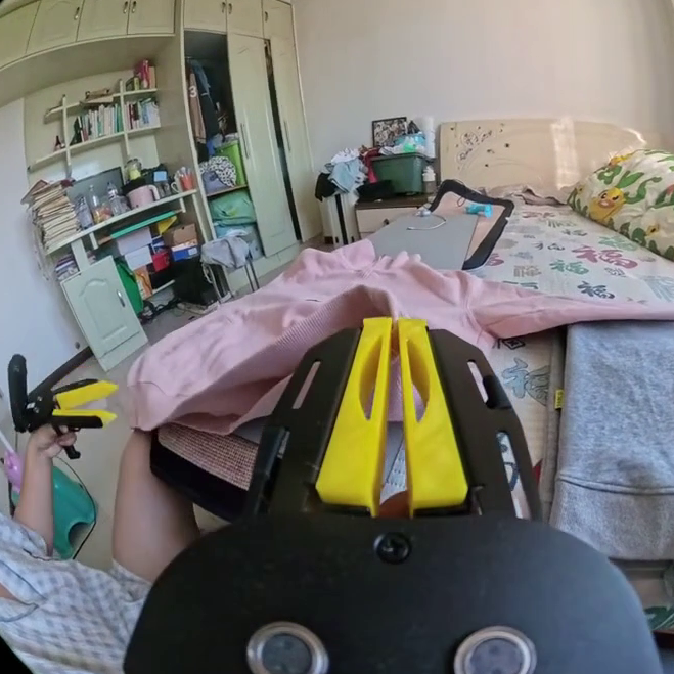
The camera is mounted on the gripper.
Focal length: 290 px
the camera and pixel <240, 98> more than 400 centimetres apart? no
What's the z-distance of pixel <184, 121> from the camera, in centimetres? It's roughly 173.2 centimetres from the lens.
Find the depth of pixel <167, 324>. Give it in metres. The camera is 2.156 metres from pixel <167, 324>.
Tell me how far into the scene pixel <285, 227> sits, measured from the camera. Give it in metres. About 2.717 metres from the camera.
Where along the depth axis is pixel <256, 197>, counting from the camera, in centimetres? Depth: 240.4 centimetres.
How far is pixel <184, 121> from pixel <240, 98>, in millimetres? 569 millimetres or so.
